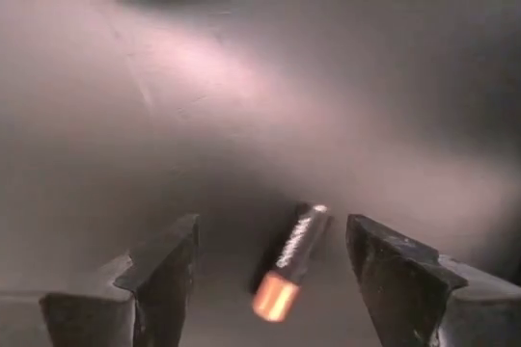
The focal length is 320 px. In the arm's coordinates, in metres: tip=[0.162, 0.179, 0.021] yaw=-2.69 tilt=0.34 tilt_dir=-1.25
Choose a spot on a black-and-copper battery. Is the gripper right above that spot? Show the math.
Black-and-copper battery: pixel (280, 285)
Where the gripper would land: (256, 206)
Gap right in the picture ≈ 0.010 m
Gap up in the picture ≈ -0.036 m
Picture right, in the arm's axes = (cos(yaw), sin(yaw)) = (cos(-2.69), sin(-2.69)) = (-0.900, -0.436)
Picture up, in the arm's axes = (-sin(yaw), cos(yaw)) = (0.436, -0.900)
Move = gap right * picture right + gap up * picture up = 0.010 * (-0.900, -0.436) + (-0.036) * (0.436, -0.900) = (-0.025, 0.028) m
Target = tip + move = (0.162, 0.179) + (-0.025, 0.028) = (0.137, 0.207) m
Length of the move = sqrt((-0.025)^2 + 0.028^2) = 0.038 m
Lined up (within 0.02 m)? 0.038 >= 0.02, so no
